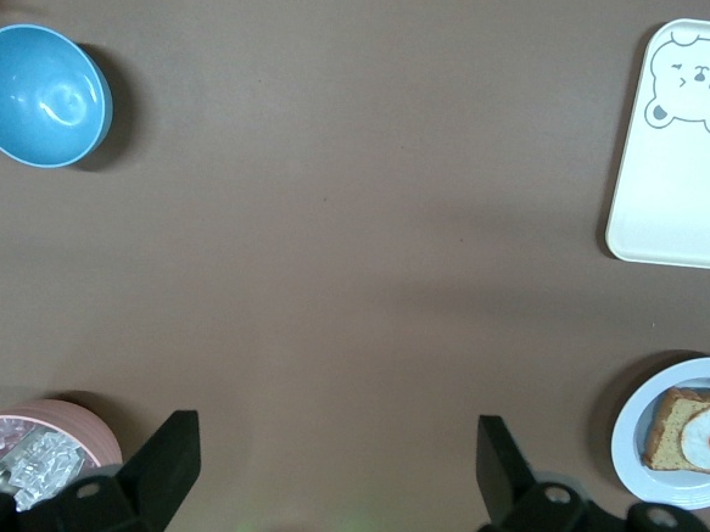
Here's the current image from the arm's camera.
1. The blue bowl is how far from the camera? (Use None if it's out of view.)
509 mm
